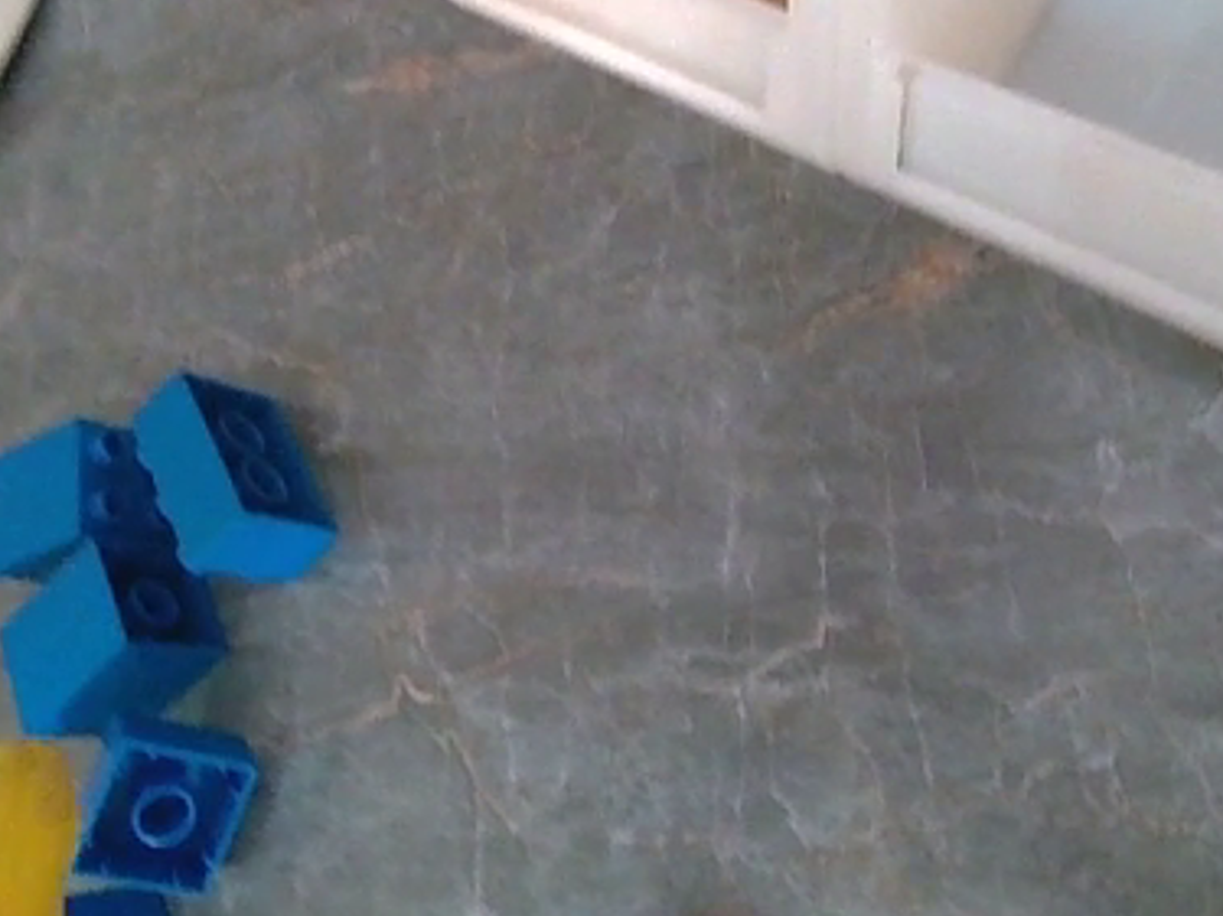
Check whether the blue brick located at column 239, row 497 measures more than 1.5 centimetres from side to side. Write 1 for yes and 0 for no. 1
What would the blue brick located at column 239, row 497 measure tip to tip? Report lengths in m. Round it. 0.05 metres
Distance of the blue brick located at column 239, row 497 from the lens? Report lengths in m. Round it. 0.29 metres
